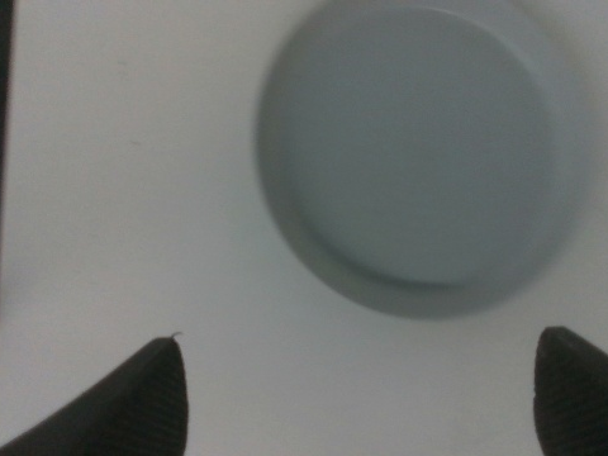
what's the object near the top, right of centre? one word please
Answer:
bowl
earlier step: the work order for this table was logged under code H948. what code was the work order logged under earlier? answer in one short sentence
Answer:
the work order was logged under H948.
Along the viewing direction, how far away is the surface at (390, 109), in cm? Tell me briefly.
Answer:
I'd say 32.1 cm.
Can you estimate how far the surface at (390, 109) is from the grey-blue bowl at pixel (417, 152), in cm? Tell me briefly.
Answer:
It comes to 2.9 cm.
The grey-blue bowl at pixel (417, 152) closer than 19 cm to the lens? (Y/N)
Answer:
N
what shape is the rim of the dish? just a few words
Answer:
round, like a circle
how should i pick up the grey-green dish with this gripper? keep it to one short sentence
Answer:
pinch it gently by the rim and keep it level as you lift.
